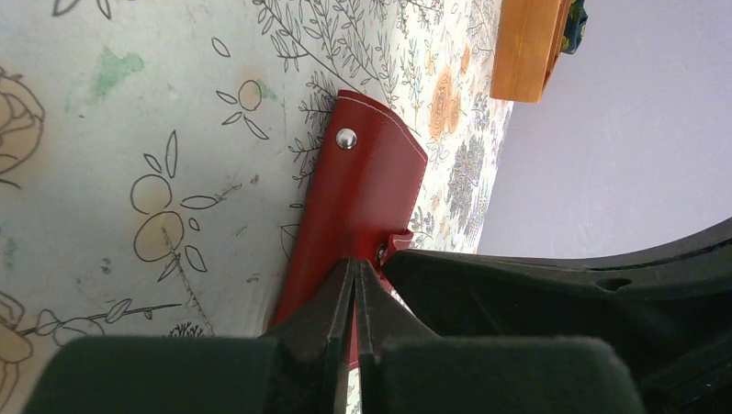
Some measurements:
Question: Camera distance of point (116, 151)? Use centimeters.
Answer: 7.4cm

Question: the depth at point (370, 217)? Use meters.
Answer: 0.154m

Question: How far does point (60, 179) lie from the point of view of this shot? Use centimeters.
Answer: 6.6cm

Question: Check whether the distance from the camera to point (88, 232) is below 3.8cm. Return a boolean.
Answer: False

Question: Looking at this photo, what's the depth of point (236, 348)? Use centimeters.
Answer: 3.3cm

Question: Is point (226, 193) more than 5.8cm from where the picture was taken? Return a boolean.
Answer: True

